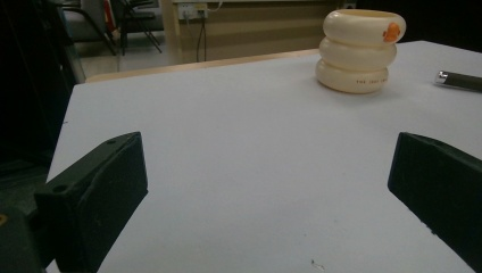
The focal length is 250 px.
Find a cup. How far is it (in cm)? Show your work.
Location: (359, 51)
Edges: (319, 44), (395, 56)
Apparent size = sqrt((395 - 319)^2 + (56 - 44)^2) = 77 px
Actual size: about 9.9 cm
Depth = focal length * actual size / apparent size = 250 * 9.9 / 77 = 32.1 cm
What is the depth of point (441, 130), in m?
0.275
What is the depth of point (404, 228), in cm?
16.9
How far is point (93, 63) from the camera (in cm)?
274.4
